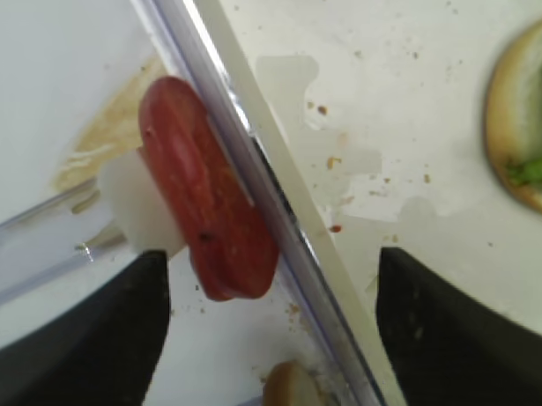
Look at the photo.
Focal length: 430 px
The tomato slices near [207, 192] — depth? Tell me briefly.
Depth: 5.8 inches.
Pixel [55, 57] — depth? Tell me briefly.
Depth: 7.2 inches.
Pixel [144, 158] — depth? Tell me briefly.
Depth: 5.8 inches.
